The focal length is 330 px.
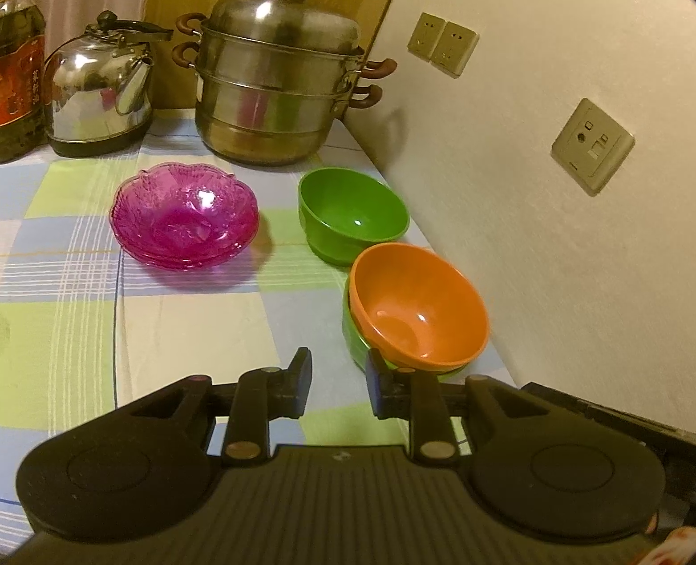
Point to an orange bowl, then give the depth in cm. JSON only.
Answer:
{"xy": [416, 304], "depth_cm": 37.5}

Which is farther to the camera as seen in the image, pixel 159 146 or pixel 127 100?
pixel 159 146

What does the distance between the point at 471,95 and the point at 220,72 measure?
383 millimetres

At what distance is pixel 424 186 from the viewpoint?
0.554 metres

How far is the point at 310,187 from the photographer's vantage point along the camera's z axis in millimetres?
432

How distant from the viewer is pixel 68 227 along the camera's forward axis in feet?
1.061

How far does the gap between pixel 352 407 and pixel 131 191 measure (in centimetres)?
36.3

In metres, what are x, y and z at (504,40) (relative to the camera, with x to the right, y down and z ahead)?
(0.233, -0.351, 0.349)

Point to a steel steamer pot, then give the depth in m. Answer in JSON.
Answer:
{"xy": [278, 82], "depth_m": 0.407}

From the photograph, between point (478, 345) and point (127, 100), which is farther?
point (127, 100)

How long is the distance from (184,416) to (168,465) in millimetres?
21

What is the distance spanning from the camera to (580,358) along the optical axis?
1.055 feet

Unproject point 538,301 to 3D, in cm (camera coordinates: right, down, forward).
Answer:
(24.5, 2.6, 37.6)

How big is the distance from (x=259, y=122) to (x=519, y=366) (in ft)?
1.695

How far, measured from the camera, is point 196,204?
1.312ft

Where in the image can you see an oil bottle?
(16, 78)

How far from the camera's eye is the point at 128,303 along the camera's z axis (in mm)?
301

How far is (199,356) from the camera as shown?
297 millimetres

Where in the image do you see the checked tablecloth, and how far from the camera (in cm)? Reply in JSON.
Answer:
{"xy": [194, 327], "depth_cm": 31.5}

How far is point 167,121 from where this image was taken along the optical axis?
0.539m

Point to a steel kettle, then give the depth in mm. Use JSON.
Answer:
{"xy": [100, 86], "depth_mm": 347}

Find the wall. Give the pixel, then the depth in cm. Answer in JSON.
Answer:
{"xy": [572, 260], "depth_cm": 32.9}

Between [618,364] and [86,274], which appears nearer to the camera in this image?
[618,364]
